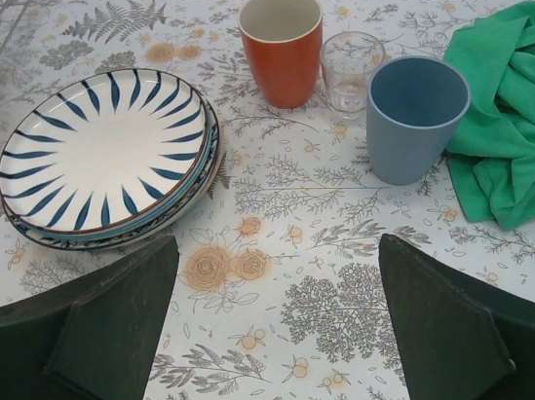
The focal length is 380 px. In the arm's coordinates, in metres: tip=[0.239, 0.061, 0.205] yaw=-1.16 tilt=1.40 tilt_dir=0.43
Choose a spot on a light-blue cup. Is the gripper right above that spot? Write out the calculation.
Light-blue cup: pixel (418, 95)
Where the gripper would land: (304, 336)
Error right in the image ~ 0.110 m
Error up in the image ~ 0.189 m
Image right, in the arm's axes = (cos(yaw), sin(yaw)) = (cos(-1.16), sin(-1.16)) = (0.399, -0.917)
Image up, in the arm's axes = (-sin(yaw), cos(yaw)) = (0.917, 0.399)
Move = error right * image right + error up * image up = 0.110 * (0.399, -0.917) + 0.189 * (0.917, 0.399) = (0.217, -0.025) m
Goal = tip + move = (0.239, 0.061) + (0.217, -0.025) = (0.456, 0.036) m
Length of the move = sqrt(0.217**2 + (-0.025)**2) = 0.218 m
Lined up (within 0.02 m)? 0.218 >= 0.02, so no
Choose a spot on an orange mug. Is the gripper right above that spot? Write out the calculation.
Orange mug: pixel (279, 19)
Where the gripper would land: (304, 336)
Error right in the image ~ -0.014 m
Error up in the image ~ 0.299 m
Image right, in the arm's axes = (cos(yaw), sin(yaw)) = (cos(-1.16), sin(-1.16)) = (0.399, -0.917)
Image up, in the arm's axes = (-sin(yaw), cos(yaw)) = (0.917, 0.399)
Move = error right * image right + error up * image up = -0.014 * (0.399, -0.917) + 0.299 * (0.917, 0.399) = (0.269, 0.132) m
Goal = tip + move = (0.239, 0.061) + (0.269, 0.132) = (0.508, 0.193) m
Length of the move = sqrt(0.269**2 + 0.132**2) = 0.300 m
Lined up (within 0.02 m)? 0.300 >= 0.02, so no
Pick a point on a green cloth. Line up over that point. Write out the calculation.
Green cloth: pixel (521, 142)
Where the gripper would land: (304, 336)
Error right in the image ~ 0.184 m
Error up in the image ~ 0.135 m
Image right, in the arm's axes = (cos(yaw), sin(yaw)) = (cos(-1.16), sin(-1.16)) = (0.399, -0.917)
Image up, in the arm's axes = (-sin(yaw), cos(yaw)) = (0.917, 0.399)
Move = error right * image right + error up * image up = 0.184 * (0.399, -0.917) + 0.135 * (0.917, 0.399) = (0.197, -0.115) m
Goal = tip + move = (0.239, 0.061) + (0.197, -0.115) = (0.436, -0.054) m
Length of the move = sqrt(0.197**2 + (-0.115)**2) = 0.228 m
Lined up before the move (within 0.02 m)? 0.228 >= 0.02, so no
